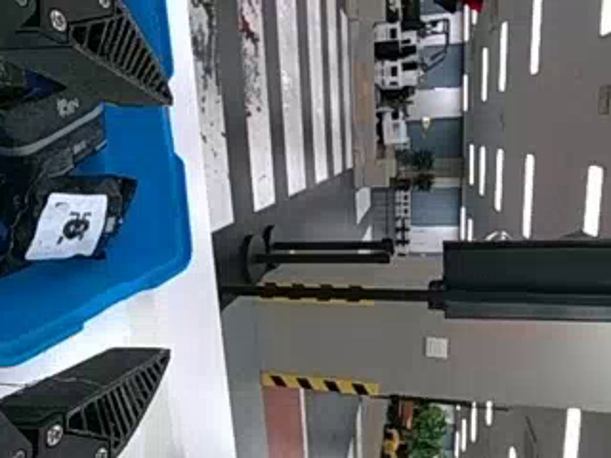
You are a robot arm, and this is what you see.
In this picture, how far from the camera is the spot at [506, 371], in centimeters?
237.4
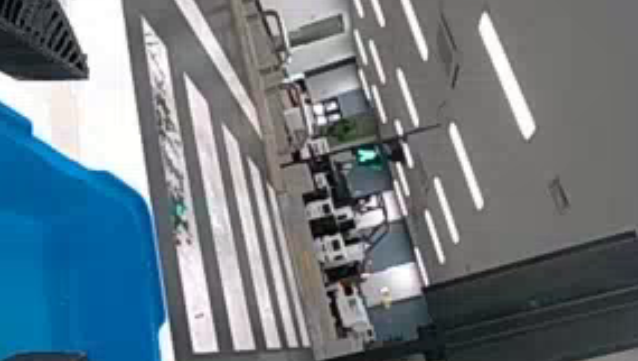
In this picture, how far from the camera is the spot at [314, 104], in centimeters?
850.9
